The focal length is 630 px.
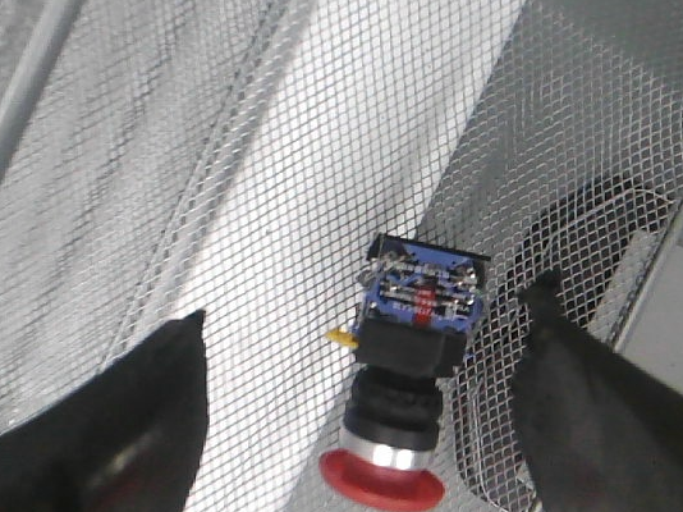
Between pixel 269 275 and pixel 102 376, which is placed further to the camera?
pixel 269 275

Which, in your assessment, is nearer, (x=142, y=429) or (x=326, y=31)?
(x=142, y=429)

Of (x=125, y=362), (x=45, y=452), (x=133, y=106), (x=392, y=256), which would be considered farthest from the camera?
(x=133, y=106)

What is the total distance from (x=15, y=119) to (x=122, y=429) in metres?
0.091

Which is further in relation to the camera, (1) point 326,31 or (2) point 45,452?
(1) point 326,31

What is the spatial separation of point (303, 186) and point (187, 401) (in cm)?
20.3

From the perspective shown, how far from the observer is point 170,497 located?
0.306 ft

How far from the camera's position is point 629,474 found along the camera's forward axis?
0.079 meters

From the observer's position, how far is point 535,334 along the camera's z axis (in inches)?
4.06

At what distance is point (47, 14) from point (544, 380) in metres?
0.123

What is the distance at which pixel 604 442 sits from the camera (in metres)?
0.084

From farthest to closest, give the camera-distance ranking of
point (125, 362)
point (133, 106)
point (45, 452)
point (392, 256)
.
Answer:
1. point (133, 106)
2. point (392, 256)
3. point (125, 362)
4. point (45, 452)

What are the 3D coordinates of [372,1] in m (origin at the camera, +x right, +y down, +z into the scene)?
(0.014, -0.116, 0.281)

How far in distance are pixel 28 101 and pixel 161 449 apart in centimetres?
9.1

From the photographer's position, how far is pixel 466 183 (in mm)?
291

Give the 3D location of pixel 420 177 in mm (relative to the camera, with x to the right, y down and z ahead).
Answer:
(37, -37, 290)

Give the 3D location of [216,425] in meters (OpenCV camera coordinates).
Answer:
(-0.060, 0.081, 0.311)

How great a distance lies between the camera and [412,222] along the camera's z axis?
0.292 meters

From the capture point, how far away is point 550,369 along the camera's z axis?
98mm

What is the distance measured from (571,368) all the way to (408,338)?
0.328 ft

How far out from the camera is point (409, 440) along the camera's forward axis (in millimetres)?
185

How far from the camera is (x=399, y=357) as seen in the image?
19.0 centimetres

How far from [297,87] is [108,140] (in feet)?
0.287
